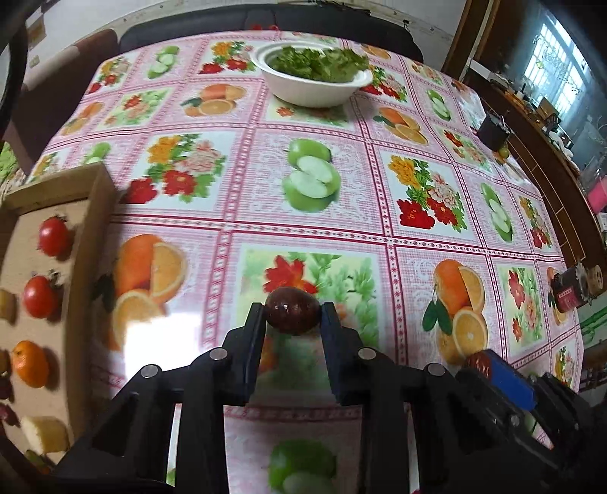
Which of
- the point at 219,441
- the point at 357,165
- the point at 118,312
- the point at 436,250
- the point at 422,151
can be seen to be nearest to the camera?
the point at 219,441

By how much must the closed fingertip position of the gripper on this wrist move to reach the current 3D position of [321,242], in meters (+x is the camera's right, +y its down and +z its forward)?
(0.021, -0.039, 0.033)

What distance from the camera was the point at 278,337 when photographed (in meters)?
0.13

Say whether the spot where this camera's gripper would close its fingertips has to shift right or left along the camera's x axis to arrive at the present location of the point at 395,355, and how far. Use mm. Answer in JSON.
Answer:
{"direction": "right", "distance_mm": 68}

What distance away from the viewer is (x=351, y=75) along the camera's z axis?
0.729 feet

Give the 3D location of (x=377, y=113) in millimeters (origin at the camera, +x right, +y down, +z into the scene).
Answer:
(114, -181, 261)

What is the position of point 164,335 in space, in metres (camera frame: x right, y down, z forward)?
(-0.079, 0.054, 0.123)

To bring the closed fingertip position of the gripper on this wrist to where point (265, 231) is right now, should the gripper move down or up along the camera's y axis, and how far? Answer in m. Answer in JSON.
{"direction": "up", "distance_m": 0.047}

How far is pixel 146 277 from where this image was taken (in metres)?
0.14

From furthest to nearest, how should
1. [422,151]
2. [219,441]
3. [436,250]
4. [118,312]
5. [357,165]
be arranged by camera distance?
[422,151], [357,165], [436,250], [118,312], [219,441]

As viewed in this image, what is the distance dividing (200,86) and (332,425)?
393mm

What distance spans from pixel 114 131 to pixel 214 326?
0.895ft

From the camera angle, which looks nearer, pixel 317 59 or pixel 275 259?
pixel 275 259

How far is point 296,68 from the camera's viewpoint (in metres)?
0.21

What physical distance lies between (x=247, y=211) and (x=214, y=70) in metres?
0.27

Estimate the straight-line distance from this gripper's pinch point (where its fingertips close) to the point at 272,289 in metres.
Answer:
0.02

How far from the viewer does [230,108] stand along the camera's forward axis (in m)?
0.23

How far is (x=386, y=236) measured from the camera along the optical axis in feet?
0.56

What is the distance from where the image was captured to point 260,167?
19.1 centimetres

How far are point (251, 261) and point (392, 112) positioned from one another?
291 millimetres

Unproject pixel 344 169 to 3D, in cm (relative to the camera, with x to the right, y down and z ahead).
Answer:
(4.7, -7.1, 19.9)

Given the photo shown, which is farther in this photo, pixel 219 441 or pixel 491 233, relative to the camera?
pixel 491 233

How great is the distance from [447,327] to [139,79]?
0.51 metres

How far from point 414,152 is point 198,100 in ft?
0.90

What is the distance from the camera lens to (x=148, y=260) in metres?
0.14

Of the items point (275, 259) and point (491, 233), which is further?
point (491, 233)

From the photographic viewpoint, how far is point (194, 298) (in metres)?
0.14
